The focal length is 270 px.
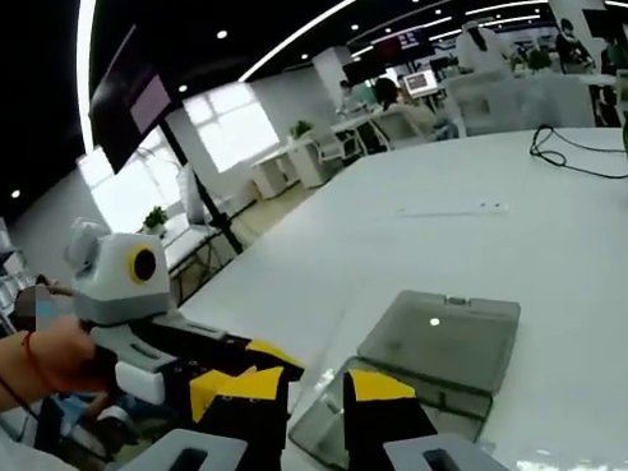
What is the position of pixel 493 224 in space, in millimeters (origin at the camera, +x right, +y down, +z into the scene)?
(317, -25, 404)

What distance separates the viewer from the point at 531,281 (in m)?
0.266

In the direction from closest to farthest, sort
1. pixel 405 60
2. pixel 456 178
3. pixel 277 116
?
pixel 456 178, pixel 405 60, pixel 277 116

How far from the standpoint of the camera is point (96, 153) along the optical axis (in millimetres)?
3501

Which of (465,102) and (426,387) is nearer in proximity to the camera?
(426,387)

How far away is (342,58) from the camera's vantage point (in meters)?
5.039

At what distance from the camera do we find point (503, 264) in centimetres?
31.8

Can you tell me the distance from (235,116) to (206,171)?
1376mm

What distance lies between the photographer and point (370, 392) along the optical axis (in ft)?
0.277

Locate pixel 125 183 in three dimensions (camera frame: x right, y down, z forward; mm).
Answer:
(-3321, -975, 3888)

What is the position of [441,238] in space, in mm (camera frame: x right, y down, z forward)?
(228, 2, 449)

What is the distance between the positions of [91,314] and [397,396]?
0.610ft

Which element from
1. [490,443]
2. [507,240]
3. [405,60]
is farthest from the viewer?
[405,60]

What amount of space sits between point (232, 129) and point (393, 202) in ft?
17.236

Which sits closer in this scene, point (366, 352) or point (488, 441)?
point (488, 441)

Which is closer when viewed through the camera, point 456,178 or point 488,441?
point 488,441

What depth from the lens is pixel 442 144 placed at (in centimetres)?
94.2

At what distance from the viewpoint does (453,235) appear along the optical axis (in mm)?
436

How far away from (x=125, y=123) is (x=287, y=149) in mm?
3515

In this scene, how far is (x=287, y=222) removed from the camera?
2.973 ft

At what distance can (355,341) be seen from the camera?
339mm

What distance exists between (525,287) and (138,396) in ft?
1.312

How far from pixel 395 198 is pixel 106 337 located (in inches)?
26.67
